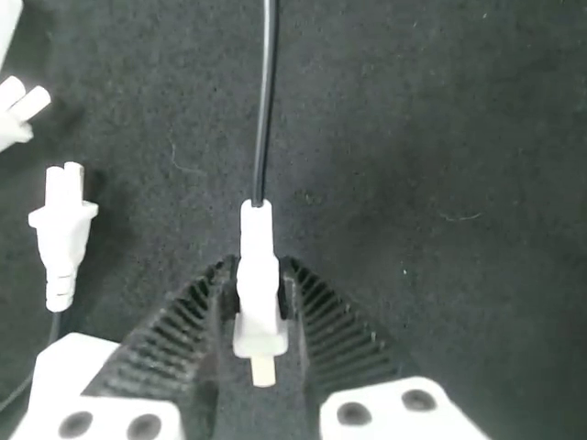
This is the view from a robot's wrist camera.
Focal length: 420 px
### Find the distance between pixel (128, 245) and the camera. Give it in m.
~0.15 m.

### Check: pixel (206, 220) nearer than 0.29 m to camera? Answer yes or no.
Yes.

### Estimate the distance between the camera and pixel (235, 203). Give it in m.
~0.15 m.

### Find the distance between pixel (92, 173) and the camera. Give it in m.
~0.15 m.

### What is the distance between the camera and pixel (104, 224), in m?
~0.15 m.

### I need to know if pixel (376, 43) is closer than 0.3 m to the camera. Answer yes or no.
Yes.

### Could you estimate how far pixel (127, 241) is from the camera, in m?
~0.15 m.

